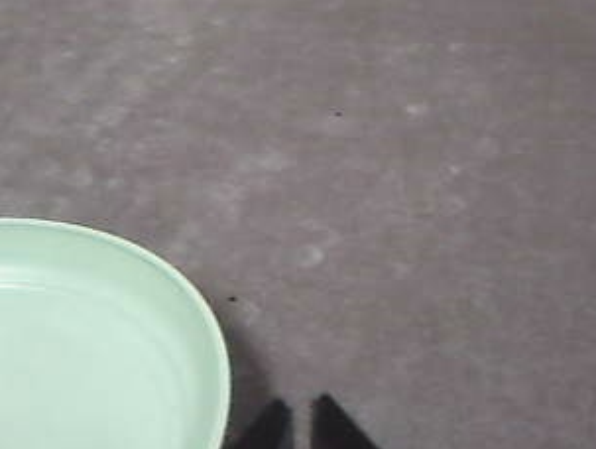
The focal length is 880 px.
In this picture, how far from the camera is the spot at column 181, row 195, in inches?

15.8

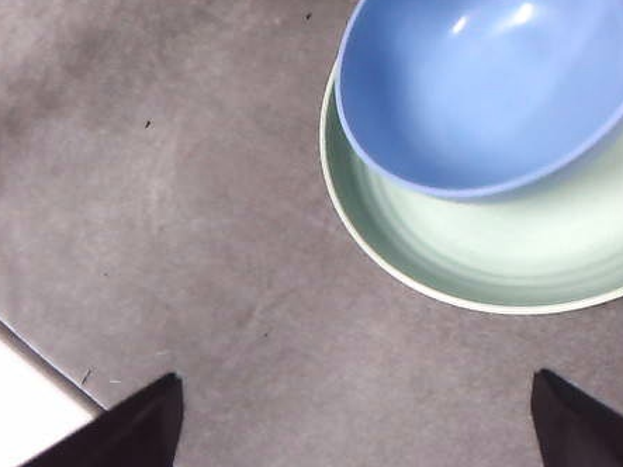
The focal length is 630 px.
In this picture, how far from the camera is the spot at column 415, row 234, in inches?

12.2

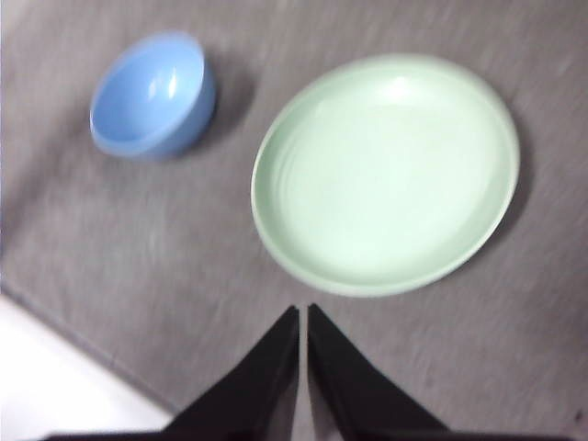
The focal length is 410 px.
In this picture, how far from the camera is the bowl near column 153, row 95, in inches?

18.3

